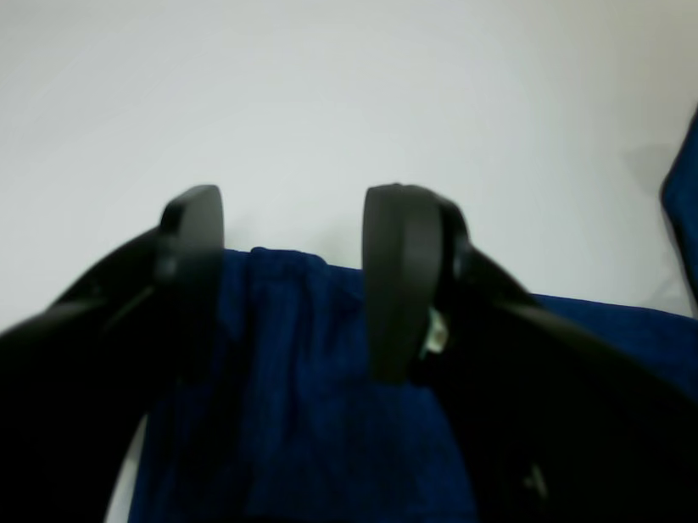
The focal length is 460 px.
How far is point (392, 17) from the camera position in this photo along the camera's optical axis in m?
0.28

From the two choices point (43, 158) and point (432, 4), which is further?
point (432, 4)

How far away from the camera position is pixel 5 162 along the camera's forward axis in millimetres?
170

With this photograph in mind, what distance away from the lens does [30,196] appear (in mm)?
171

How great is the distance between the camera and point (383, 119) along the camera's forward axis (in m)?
0.25

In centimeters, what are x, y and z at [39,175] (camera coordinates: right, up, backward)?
(-12.5, 3.5, -17.4)

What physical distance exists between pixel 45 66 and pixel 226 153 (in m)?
0.09

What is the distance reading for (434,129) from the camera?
0.848ft

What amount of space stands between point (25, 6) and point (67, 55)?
0.03 meters

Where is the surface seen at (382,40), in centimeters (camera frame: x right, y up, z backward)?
(1.9, 12.9, -26.7)

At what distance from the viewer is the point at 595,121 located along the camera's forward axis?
0.31 m

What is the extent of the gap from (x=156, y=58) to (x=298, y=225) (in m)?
0.10

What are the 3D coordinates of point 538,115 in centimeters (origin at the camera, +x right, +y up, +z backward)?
(11.5, 9.0, -29.0)

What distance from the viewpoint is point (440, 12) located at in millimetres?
293

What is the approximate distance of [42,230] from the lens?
6.66 inches

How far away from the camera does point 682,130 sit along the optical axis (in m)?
0.33

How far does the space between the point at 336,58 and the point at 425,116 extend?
59 millimetres

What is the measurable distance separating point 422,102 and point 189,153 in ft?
0.44

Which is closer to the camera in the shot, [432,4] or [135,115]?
[135,115]

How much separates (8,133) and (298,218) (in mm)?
125
